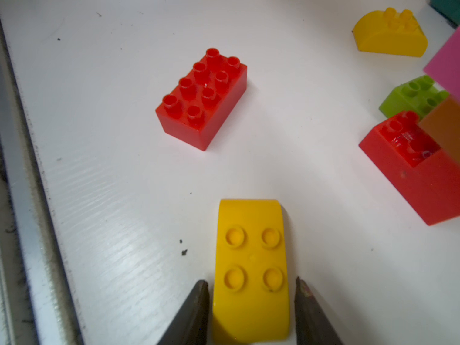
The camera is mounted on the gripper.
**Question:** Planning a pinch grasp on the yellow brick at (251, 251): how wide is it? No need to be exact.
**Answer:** 3 cm

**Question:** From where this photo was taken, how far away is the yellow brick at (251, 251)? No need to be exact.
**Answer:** 9 cm

